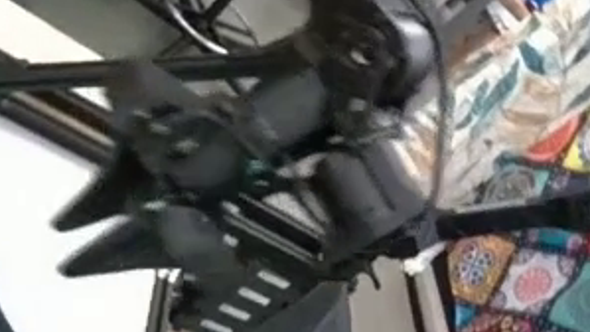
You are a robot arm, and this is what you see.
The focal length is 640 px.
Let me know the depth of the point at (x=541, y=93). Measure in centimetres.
approx. 292.1 centimetres
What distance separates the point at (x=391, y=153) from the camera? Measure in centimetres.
approx. 44.2 centimetres
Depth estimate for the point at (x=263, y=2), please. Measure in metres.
approx. 3.553 metres
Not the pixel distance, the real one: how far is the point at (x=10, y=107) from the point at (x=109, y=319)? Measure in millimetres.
approx. 252 millimetres
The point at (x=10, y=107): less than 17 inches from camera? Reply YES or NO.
NO
